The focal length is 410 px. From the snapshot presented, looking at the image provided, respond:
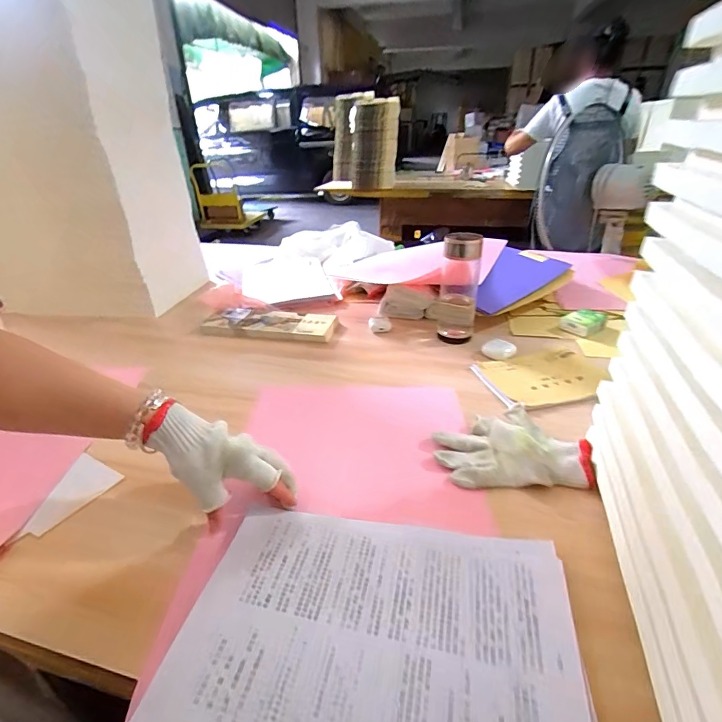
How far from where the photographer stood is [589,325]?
787 mm

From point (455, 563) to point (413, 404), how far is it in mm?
260

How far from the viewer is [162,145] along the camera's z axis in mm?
1059

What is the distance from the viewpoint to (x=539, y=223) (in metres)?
2.391

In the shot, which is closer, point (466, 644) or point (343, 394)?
point (466, 644)

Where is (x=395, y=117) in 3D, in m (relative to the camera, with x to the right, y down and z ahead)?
(0.213, -1.497, 2.535)

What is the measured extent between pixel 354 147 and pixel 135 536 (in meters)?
2.673

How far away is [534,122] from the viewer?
205.7 centimetres

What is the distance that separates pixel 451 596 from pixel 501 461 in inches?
7.20

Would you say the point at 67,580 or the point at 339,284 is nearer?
the point at 67,580

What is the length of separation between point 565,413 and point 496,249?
2.006 feet

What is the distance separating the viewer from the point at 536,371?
0.665 metres

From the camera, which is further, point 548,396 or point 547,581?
point 548,396

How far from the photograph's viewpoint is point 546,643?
312 millimetres

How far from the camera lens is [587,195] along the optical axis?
4.343 feet

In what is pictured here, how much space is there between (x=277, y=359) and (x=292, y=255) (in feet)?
1.991

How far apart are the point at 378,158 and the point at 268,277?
5.235 feet

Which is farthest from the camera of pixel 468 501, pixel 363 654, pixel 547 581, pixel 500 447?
pixel 500 447

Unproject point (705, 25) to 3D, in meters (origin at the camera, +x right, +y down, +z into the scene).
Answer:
(0.252, -0.245, 0.302)

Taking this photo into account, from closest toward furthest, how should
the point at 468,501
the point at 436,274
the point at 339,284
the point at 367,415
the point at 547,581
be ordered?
1. the point at 547,581
2. the point at 468,501
3. the point at 367,415
4. the point at 436,274
5. the point at 339,284

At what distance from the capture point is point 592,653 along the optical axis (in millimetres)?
318

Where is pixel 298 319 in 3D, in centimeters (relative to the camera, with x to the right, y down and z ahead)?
(-12.8, -8.5, 84.9)

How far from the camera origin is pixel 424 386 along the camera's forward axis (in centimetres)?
65.3
